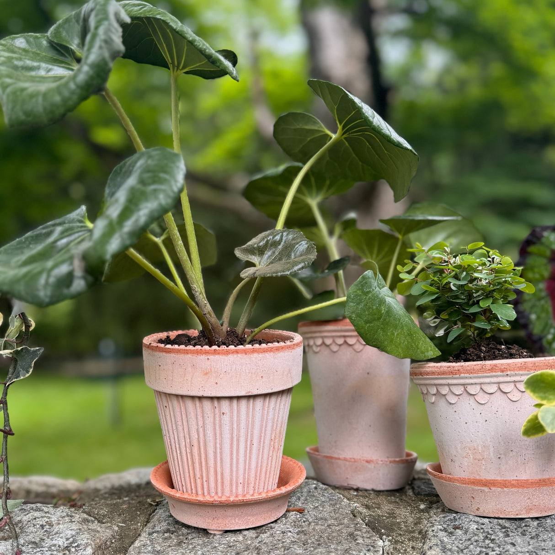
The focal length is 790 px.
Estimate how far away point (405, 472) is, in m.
0.964
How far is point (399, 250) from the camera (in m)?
1.024
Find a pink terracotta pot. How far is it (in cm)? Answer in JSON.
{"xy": [223, 411], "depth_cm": 79.9}
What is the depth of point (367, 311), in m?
0.778
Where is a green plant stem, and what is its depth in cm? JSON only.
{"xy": [184, 193], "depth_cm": 88.0}
